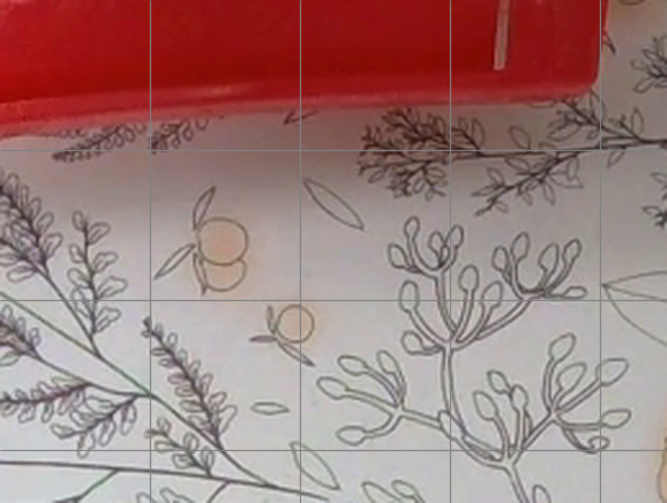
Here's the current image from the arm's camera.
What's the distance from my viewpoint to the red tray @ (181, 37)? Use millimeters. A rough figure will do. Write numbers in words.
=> One hundred fifty millimetres
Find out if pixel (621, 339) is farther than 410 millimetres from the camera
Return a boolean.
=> False
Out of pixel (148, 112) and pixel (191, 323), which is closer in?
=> Pixel (148, 112)
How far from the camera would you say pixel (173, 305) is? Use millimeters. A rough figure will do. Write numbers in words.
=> One hundred eighty-nine millimetres
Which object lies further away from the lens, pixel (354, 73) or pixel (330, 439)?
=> Pixel (330, 439)
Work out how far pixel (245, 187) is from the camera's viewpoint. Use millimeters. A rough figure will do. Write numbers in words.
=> One hundred eighty-nine millimetres
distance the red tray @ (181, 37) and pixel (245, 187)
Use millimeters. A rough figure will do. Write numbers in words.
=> Forty-four millimetres
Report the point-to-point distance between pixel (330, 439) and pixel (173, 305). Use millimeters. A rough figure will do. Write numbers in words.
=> Thirty-eight millimetres
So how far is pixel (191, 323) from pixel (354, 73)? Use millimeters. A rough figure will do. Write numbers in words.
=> Sixty millimetres
